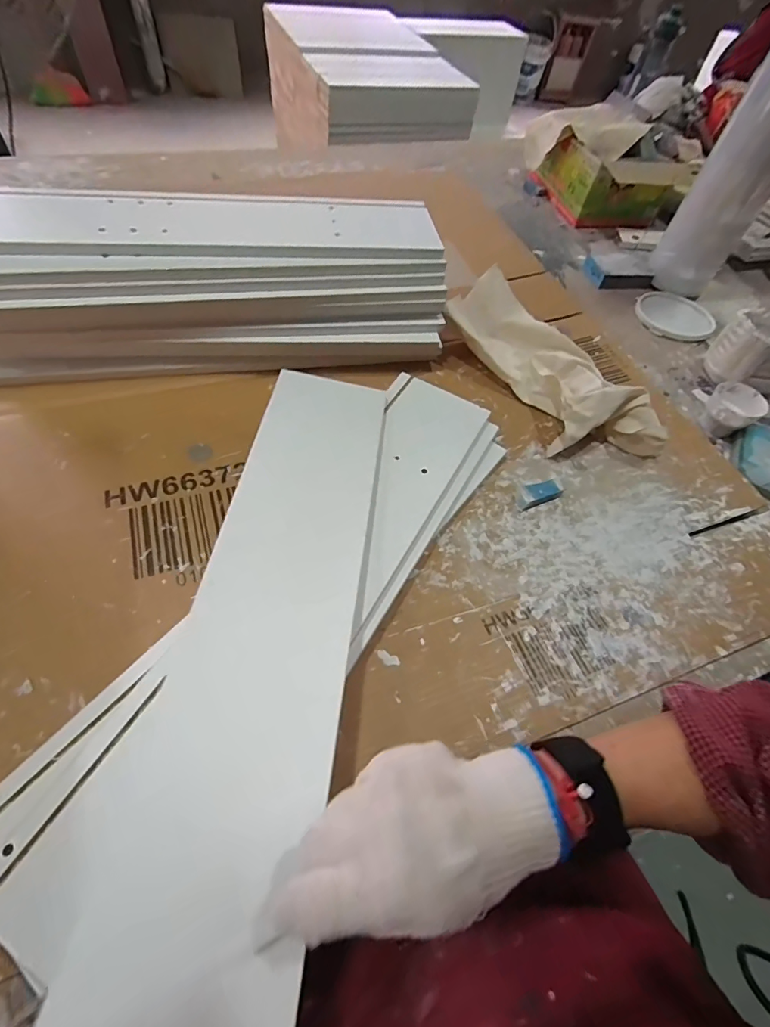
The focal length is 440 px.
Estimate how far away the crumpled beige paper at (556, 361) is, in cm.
57.8
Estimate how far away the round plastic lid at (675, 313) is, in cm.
74.8
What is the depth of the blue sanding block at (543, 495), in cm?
50.0
